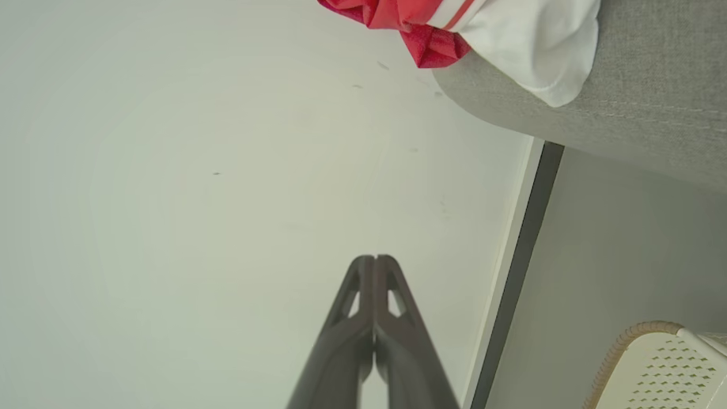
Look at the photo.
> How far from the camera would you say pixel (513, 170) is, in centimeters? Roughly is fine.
around 67 cm
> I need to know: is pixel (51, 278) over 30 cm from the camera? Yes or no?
yes
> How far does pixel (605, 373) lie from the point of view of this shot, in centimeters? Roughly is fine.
around 37 cm
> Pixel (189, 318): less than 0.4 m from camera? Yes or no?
no
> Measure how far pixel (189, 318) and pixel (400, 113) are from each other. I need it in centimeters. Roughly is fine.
around 52 cm
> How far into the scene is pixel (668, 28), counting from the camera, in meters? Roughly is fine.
around 0.15 m
